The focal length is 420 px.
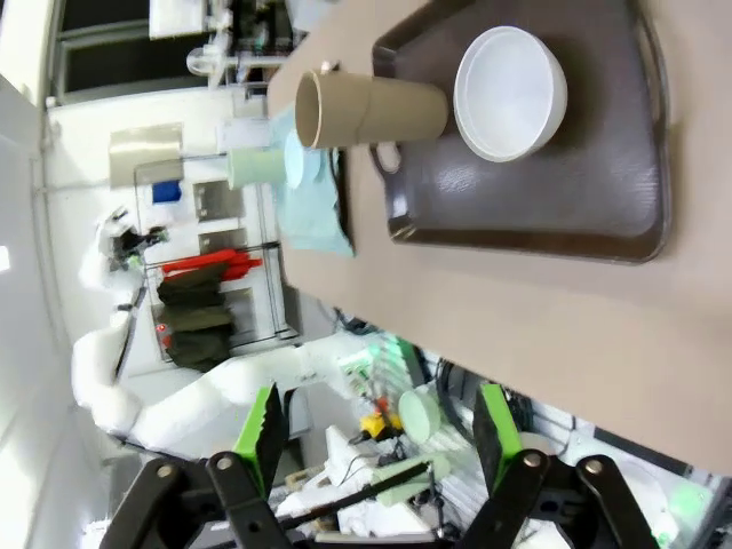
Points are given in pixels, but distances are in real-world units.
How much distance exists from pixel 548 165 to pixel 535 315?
0.169 meters

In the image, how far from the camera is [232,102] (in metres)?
3.906

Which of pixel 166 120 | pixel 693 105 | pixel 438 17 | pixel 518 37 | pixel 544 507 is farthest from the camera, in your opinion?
pixel 166 120

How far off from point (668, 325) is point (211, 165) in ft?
13.580

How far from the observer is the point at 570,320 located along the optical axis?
396 mm

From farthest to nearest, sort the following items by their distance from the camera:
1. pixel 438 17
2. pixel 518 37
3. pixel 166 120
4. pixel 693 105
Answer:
pixel 166 120 → pixel 438 17 → pixel 518 37 → pixel 693 105

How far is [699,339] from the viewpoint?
251mm

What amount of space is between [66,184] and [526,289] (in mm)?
4442

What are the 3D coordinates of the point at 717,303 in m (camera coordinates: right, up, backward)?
(0.274, -0.013, -0.231)

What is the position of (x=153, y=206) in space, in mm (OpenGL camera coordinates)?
(-1982, 786, -3699)

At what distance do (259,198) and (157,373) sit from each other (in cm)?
206.7

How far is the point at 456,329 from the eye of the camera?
61.4cm

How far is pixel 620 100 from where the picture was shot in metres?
0.271

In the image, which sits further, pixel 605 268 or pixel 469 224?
pixel 469 224

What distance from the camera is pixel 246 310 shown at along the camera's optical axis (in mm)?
4085

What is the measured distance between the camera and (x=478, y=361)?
570 millimetres

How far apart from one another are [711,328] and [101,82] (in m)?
4.919

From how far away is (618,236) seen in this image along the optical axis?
314 mm

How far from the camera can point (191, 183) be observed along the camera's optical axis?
12.468ft

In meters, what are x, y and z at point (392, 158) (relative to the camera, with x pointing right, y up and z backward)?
(0.056, 0.200, -0.627)

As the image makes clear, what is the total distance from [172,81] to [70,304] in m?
2.548

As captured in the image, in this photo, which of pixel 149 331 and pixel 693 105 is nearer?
pixel 693 105

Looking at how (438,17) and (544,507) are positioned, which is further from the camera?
(438,17)
